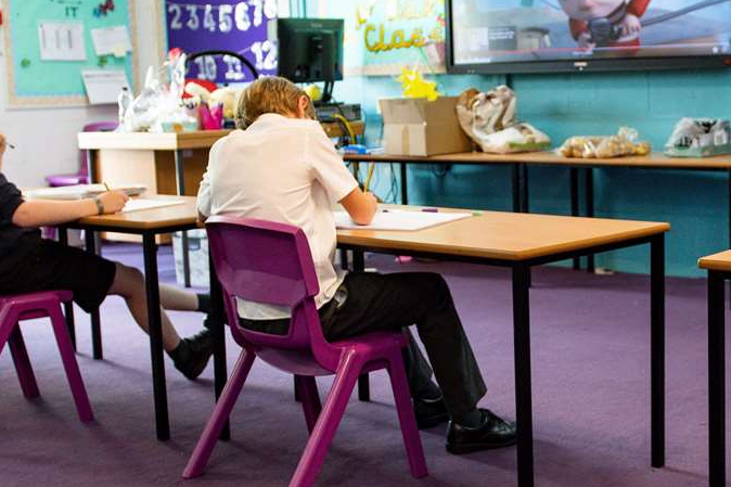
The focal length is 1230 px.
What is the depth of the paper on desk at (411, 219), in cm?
322.5
